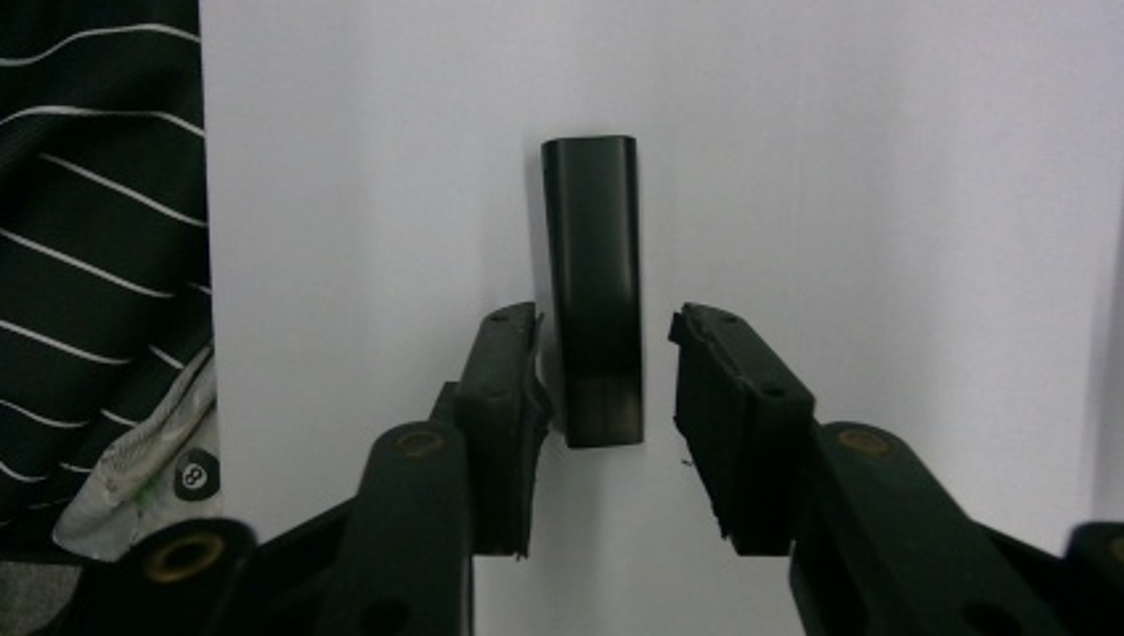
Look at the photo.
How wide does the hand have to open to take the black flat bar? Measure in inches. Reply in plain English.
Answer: Roughly 0.9 in.
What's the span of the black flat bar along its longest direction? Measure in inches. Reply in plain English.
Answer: About 2.4 in.
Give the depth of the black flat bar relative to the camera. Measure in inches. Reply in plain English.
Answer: I'd estimate 4.5 in.
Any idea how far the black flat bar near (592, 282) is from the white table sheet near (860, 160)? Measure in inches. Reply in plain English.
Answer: roughly 2.5 in
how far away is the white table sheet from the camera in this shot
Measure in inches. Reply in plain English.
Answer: Somewhere near 4.8 in.
